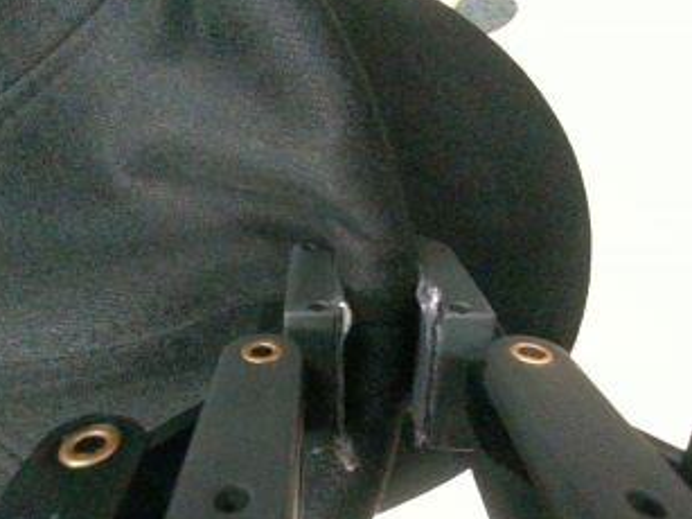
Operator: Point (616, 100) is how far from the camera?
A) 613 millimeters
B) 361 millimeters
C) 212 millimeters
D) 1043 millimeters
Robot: B)
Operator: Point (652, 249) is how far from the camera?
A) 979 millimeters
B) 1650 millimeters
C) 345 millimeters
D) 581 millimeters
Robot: C)
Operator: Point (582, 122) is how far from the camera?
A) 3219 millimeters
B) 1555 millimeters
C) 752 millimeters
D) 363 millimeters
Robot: D)
